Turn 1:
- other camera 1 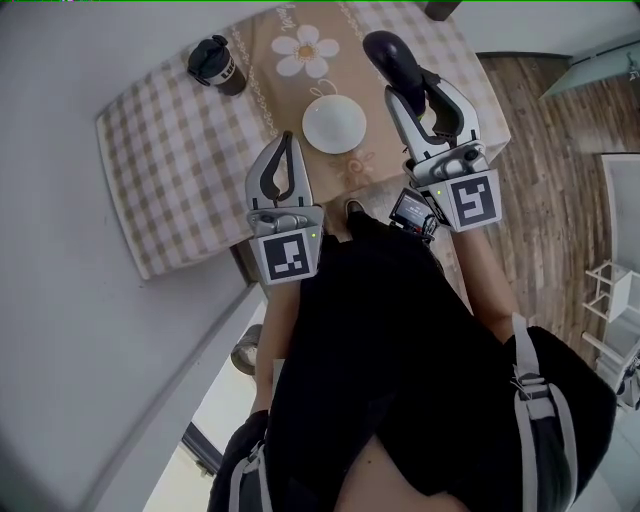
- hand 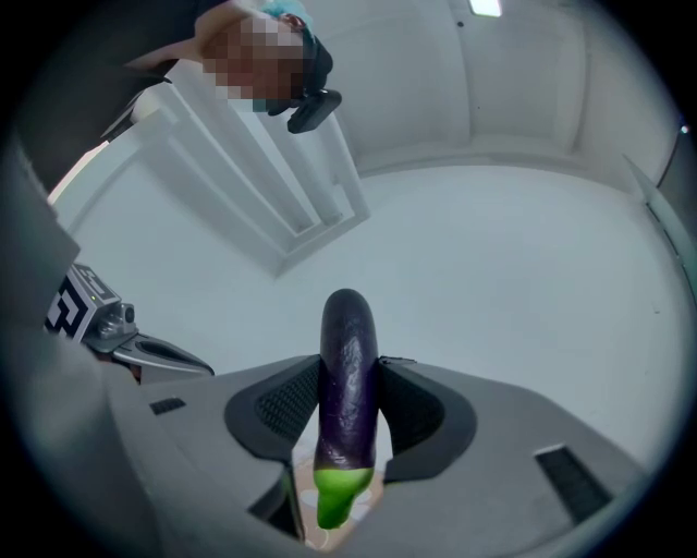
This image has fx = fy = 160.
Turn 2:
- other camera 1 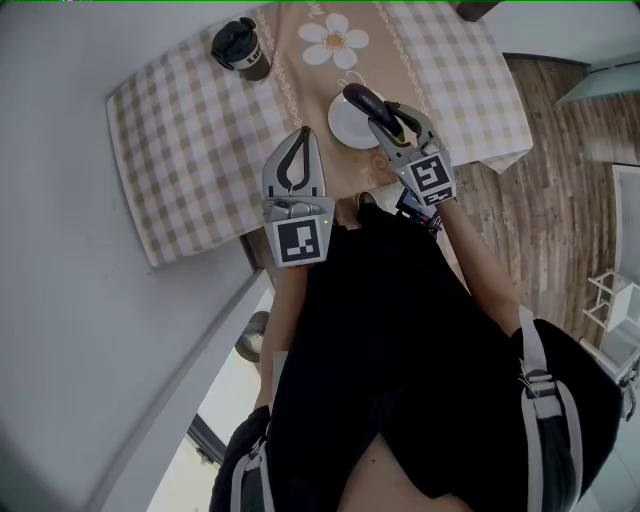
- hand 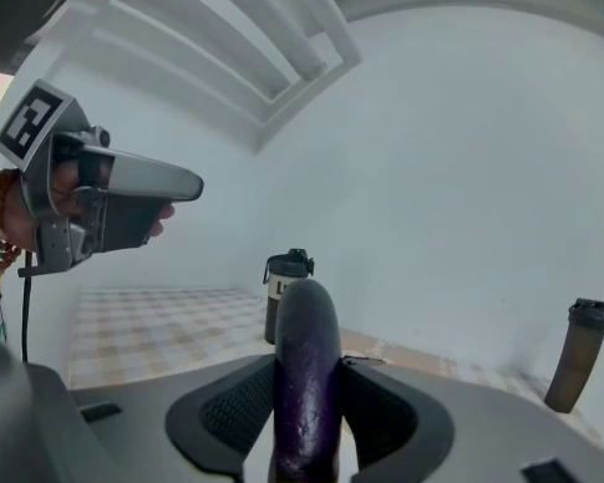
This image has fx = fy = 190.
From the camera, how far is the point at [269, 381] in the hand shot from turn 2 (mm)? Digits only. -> 85
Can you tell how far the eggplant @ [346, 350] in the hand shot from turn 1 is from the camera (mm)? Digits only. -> 100
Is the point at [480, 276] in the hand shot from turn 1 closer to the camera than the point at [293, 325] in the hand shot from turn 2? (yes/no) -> No
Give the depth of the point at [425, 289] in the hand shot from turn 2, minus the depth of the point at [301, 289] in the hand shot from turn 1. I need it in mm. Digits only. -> -410
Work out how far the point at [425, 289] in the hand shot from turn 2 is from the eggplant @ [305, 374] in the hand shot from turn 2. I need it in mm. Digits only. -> 474
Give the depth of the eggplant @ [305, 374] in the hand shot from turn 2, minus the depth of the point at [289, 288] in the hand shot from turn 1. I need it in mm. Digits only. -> -793
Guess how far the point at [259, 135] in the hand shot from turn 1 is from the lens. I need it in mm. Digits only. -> 601
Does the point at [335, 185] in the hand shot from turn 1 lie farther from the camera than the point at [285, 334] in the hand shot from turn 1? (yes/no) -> Yes
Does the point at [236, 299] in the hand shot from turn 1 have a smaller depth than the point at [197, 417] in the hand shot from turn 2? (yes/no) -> No
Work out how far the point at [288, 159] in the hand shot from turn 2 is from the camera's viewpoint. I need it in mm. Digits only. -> 788
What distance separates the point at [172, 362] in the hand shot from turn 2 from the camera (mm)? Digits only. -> 230
